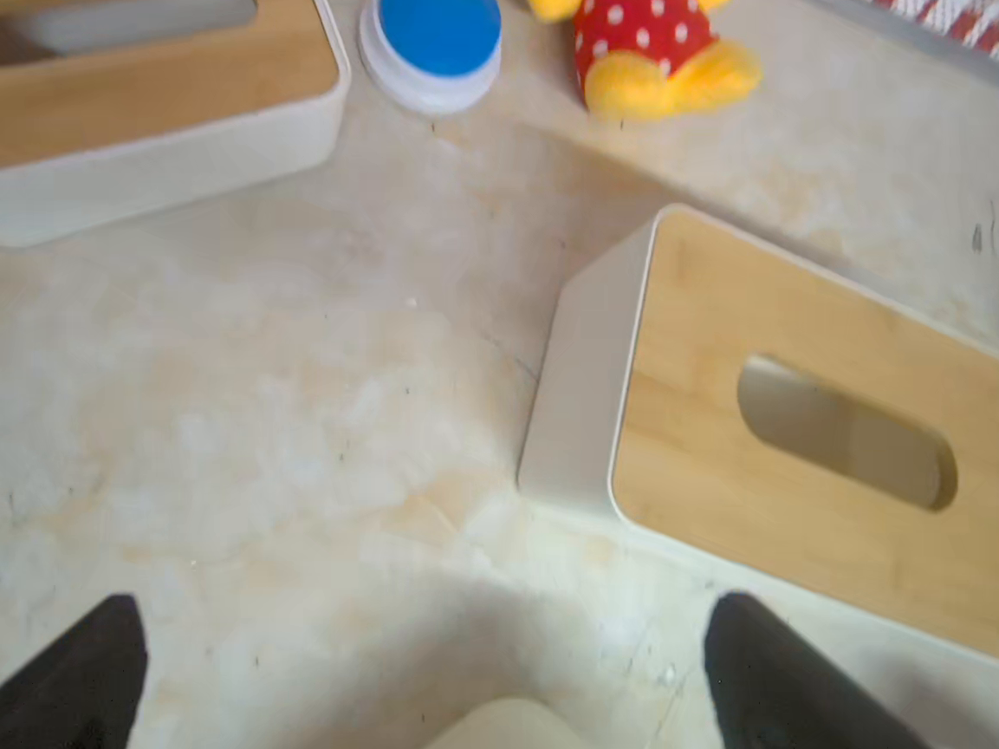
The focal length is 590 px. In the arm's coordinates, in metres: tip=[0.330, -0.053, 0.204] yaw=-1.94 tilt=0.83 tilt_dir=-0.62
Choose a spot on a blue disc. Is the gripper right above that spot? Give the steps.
Blue disc: pixel (440, 13)
Where the gripper would land: (316, 552)
Error right in the picture ≈ 0.052 m
Error up in the picture ≈ 0.268 m
Picture right, in the arm's axes = (cos(yaw), sin(yaw)) = (cos(-1.94), sin(-1.94)) = (-0.361, -0.933)
Picture up, in the arm's axes = (-sin(yaw), cos(yaw)) = (0.933, -0.361)
Move = error right * picture right + error up * picture up = 0.052 * (-0.361, -0.933) + 0.268 * (0.933, -0.361) = (0.231, -0.145) m
Goal = tip + move = (0.330, -0.053) + (0.231, -0.145) = (0.561, -0.198) m
Length of the move = sqrt(0.231^2 + (-0.145)^2) = 0.273 m
Lined up (within 0.02 m)? 0.273 >= 0.02, so no
